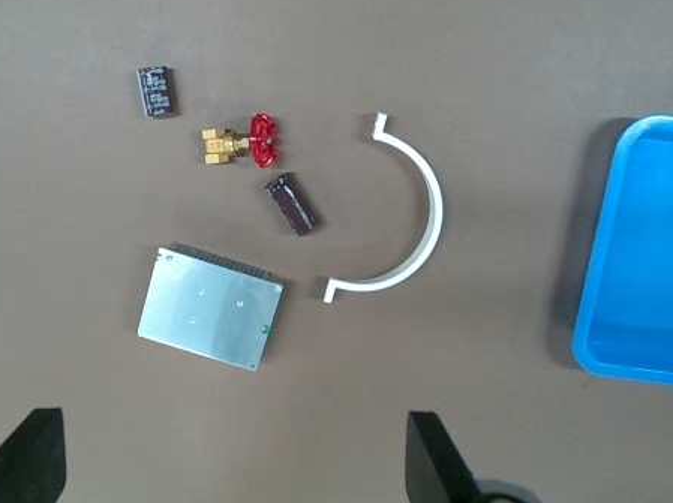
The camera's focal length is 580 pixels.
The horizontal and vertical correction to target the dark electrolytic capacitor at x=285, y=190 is two centimetres right and six centimetres up.
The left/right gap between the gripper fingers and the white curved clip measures twelve centimetres right.
